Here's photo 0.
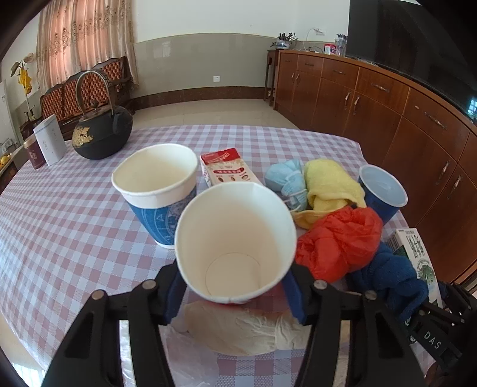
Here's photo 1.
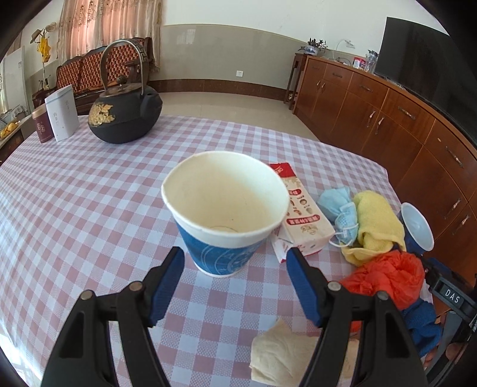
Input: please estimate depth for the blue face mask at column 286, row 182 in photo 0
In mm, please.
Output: Seen from the camera, the blue face mask at column 286, row 182 in photo 0 lies at a depth of 207 mm.
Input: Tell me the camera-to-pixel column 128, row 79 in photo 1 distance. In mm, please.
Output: Seen from the camera, pixel column 128, row 79 in photo 1 lies at a depth of 1315 mm.
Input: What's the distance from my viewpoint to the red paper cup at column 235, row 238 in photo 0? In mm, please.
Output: From where the picture was taken, the red paper cup at column 235, row 238 in photo 0 is about 130 mm away.
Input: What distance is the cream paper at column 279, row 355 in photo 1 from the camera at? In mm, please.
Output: Seen from the camera, the cream paper at column 279, row 355 in photo 1 lies at a depth of 87 mm.
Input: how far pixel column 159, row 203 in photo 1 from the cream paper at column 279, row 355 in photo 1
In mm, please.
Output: A straight line from pixel column 159, row 203 in photo 1 to the cream paper at column 279, row 355 in photo 1 would be 189 mm long.
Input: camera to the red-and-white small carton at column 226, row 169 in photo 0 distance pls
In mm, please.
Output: The depth of the red-and-white small carton at column 226, row 169 in photo 0 is 214 mm.
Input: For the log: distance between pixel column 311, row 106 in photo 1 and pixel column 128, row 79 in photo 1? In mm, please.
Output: The actual distance between pixel column 311, row 106 in photo 1 and pixel column 128, row 79 in photo 1 is close to 1887 mm.
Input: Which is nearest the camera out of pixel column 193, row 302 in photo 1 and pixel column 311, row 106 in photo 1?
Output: When pixel column 193, row 302 in photo 1 and pixel column 311, row 106 in photo 1 are compared by distance to the camera, the closer is pixel column 193, row 302 in photo 1.
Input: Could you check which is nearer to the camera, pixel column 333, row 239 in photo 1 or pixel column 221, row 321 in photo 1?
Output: Out of pixel column 333, row 239 in photo 1 and pixel column 221, row 321 in photo 1, closest to the camera is pixel column 221, row 321 in photo 1.
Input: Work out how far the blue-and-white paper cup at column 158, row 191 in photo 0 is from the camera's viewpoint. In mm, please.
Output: The range from the camera to the blue-and-white paper cup at column 158, row 191 in photo 0 is 111 mm.
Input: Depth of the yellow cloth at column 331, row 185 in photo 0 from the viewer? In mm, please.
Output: The yellow cloth at column 331, row 185 in photo 0 has a depth from the camera of 171 mm.
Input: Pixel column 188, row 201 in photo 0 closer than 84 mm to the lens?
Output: nope
